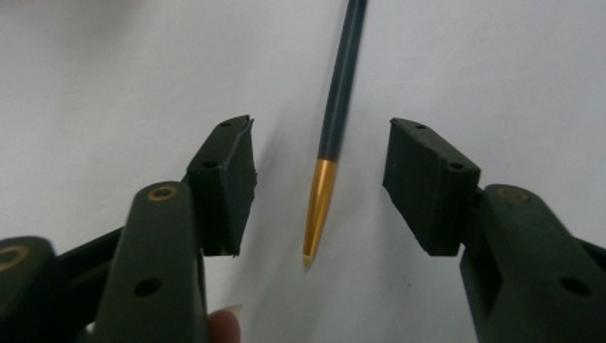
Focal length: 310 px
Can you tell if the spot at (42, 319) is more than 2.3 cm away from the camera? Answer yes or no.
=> Yes.
